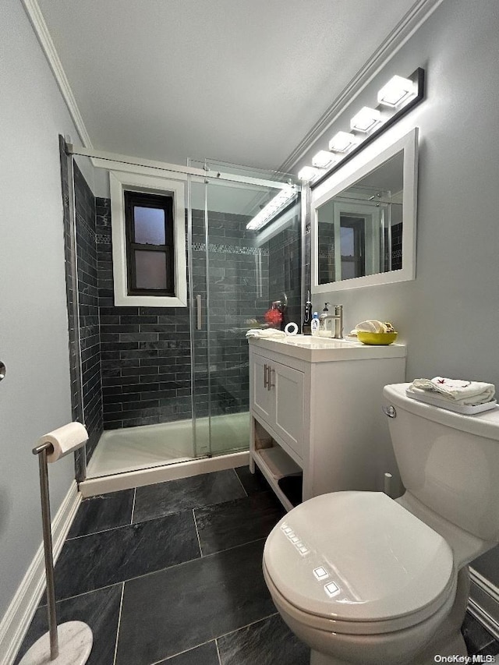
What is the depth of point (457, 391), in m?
0.80
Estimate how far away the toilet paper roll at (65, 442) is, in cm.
86.0
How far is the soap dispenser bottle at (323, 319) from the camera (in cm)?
187.8
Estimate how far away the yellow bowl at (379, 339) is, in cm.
130.1
